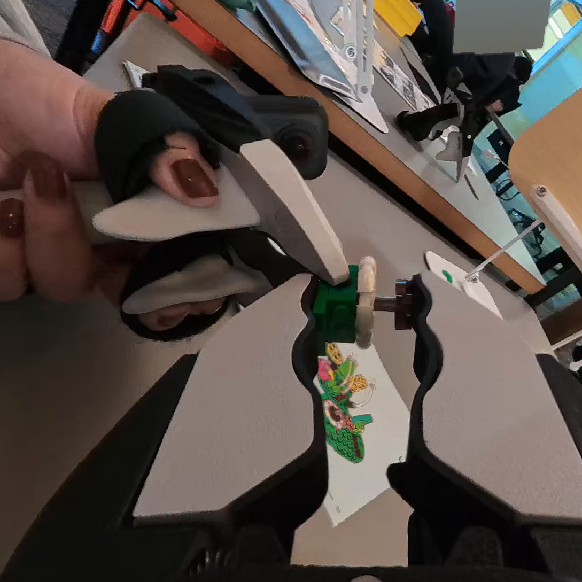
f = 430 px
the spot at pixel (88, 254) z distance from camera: 175 millimeters
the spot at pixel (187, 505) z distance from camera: 67 millimeters
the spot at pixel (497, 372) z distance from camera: 82 millimeters
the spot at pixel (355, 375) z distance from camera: 331 millimeters
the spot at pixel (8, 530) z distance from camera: 169 millimeters
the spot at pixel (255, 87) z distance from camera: 556 millimeters
